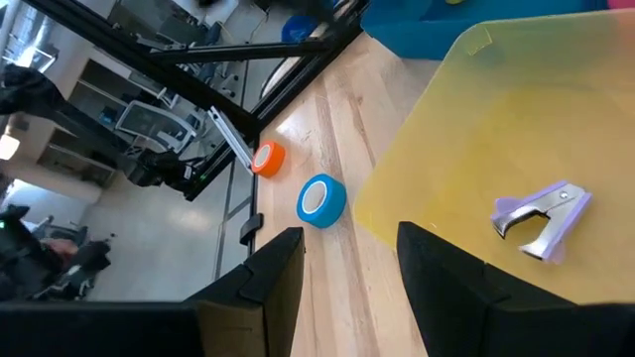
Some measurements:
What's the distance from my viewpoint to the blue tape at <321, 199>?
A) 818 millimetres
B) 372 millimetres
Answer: B) 372 millimetres
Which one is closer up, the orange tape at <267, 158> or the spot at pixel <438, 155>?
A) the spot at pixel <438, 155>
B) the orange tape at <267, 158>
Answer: A) the spot at pixel <438, 155>
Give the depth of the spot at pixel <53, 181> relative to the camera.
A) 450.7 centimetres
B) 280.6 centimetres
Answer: A) 450.7 centimetres
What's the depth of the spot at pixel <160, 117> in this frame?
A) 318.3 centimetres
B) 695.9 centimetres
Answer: A) 318.3 centimetres
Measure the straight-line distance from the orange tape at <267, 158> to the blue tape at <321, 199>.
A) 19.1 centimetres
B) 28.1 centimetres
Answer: A) 19.1 centimetres
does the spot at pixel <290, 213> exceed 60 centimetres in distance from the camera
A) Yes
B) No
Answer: B) No
